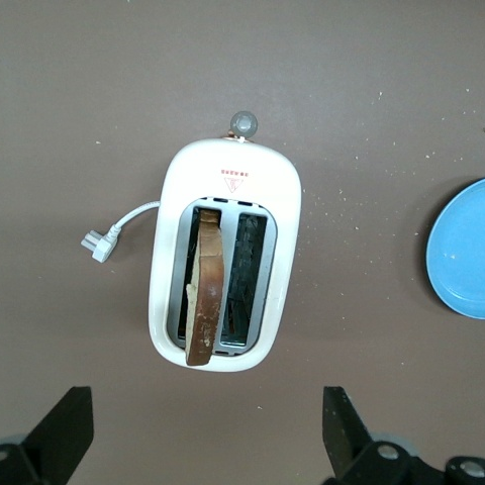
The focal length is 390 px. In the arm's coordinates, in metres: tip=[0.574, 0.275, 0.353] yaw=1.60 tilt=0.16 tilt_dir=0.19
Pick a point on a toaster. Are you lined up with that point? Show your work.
Toaster: at (228, 188)
Going straight down, the gripper lands at: (214, 290)
Error right in the image ~ 0.013 m
Error up in the image ~ 0.067 m
Image right, in the arm's axes = (cos(yaw), sin(yaw)) = (cos(1.60), sin(1.60)) = (-0.029, 1.000)
Image up, in the arm's axes = (-sin(yaw), cos(yaw)) = (-1.000, -0.029)
Move = error right * image right + error up * image up = 0.013 * (-0.029, 1.000) + 0.067 * (-1.000, -0.029) = (-0.067, 0.011) m
Goal = tip + move = (0.574, 0.275) + (-0.067, 0.011) = (0.507, 0.286) m
Length of the move = sqrt((-0.067)**2 + 0.011**2) = 0.068 m
Lined up (within 0.02 m)? 0.068 >= 0.02, so no
